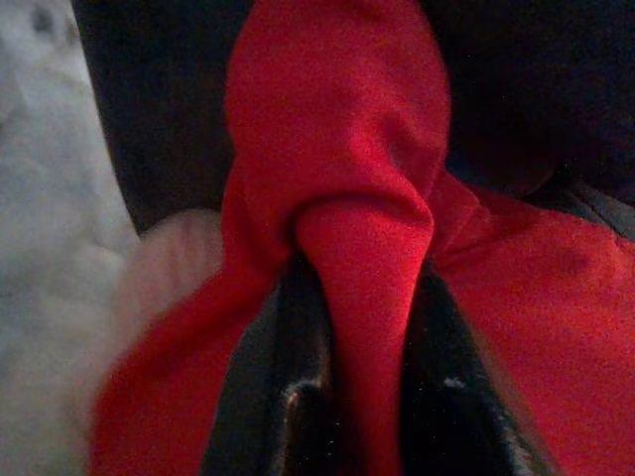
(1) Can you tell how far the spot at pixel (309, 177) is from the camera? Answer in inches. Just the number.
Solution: 3.0
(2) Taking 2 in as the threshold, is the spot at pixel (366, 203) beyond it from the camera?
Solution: yep
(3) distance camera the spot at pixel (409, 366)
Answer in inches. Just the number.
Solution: 2.4
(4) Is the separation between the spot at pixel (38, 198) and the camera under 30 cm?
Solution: nope
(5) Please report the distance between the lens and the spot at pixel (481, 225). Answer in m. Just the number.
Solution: 0.115
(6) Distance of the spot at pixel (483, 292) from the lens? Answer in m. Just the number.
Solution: 0.101
